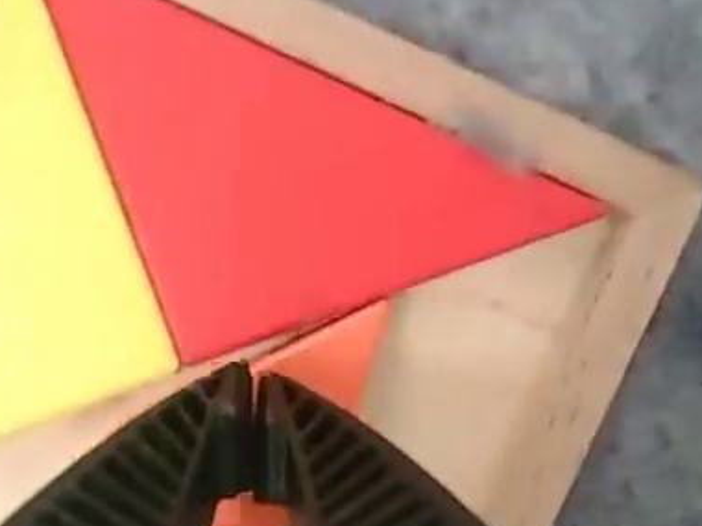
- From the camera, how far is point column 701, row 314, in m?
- ~0.15 m
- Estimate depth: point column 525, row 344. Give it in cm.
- ~14 cm
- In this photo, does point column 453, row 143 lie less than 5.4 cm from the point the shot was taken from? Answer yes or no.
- no
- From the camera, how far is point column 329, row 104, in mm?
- ~131 mm
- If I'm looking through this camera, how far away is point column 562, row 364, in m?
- ~0.14 m
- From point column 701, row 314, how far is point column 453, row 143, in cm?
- ~5 cm
